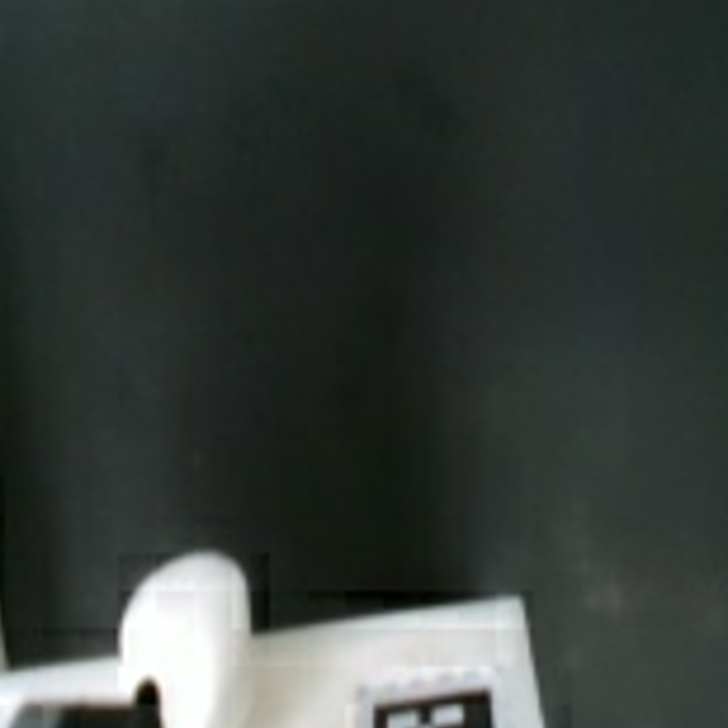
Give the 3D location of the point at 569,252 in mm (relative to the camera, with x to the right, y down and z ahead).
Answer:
(50, -15, 178)

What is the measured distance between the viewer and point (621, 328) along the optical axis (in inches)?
7.11

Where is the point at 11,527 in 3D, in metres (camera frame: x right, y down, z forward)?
(-0.089, 0.023, 0.198)

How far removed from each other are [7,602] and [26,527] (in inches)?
0.55

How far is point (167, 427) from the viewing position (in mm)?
191

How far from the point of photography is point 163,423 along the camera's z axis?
19.1cm

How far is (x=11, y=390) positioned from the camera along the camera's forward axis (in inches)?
7.52

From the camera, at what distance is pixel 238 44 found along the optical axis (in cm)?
17.2

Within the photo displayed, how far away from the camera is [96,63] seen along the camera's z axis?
0.573 ft

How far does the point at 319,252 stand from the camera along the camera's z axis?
18.0cm

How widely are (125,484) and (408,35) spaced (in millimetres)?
95

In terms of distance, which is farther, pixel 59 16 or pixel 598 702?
pixel 598 702

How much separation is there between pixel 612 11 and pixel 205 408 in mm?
111

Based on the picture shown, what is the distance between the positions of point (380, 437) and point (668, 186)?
78 mm

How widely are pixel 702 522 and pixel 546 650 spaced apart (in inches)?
1.78

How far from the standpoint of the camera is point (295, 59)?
6.77 inches

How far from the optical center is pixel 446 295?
181 millimetres

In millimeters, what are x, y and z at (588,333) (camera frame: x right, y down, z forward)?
(56, -4, 181)

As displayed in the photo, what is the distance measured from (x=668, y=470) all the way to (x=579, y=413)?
0.084ft
